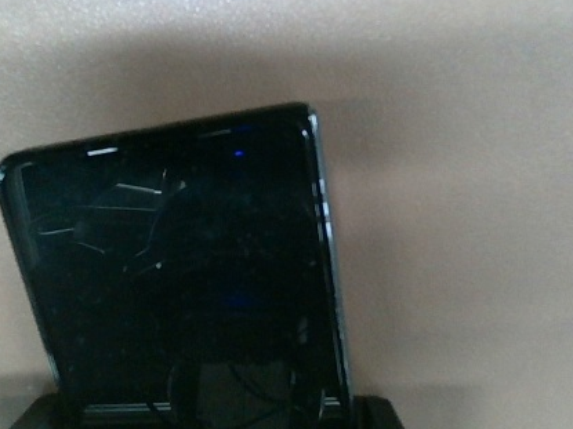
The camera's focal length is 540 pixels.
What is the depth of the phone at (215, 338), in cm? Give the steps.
True size ≈ 7.1 cm
Edge pixels: (51, 361), (341, 321)
Size in pixels = √((341 - 51)² + (361 - 321)²) = 293 px
Distance from the camera = focal length × true size / size in pixels = 540 × 7.1 / 293 = 13.1 cm
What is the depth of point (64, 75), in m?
0.115
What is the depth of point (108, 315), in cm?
12.5
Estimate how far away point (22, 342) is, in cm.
13.5
